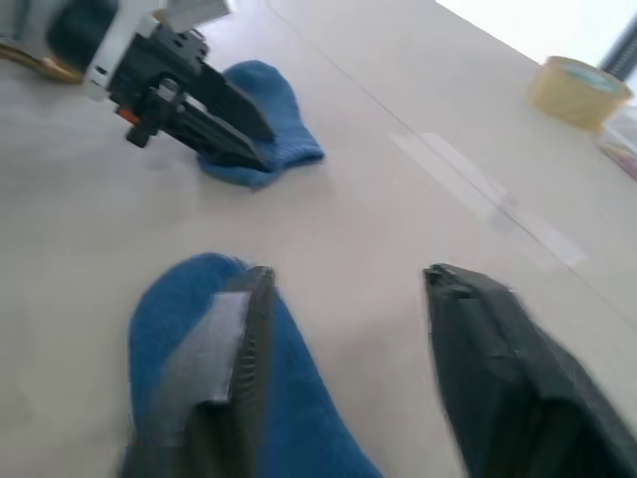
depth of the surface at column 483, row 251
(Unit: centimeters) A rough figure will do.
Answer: The surface at column 483, row 251 sits 27 centimeters from the camera.
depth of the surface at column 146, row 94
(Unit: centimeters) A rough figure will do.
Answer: The surface at column 146, row 94 sits 22 centimeters from the camera.
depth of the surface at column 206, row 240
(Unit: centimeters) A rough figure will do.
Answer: The surface at column 206, row 240 sits 22 centimeters from the camera.
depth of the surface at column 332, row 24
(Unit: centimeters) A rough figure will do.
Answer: The surface at column 332, row 24 sits 51 centimeters from the camera.
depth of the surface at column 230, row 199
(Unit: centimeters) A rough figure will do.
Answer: The surface at column 230, row 199 sits 25 centimeters from the camera.
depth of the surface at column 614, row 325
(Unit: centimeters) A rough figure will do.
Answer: The surface at column 614, row 325 sits 25 centimeters from the camera.
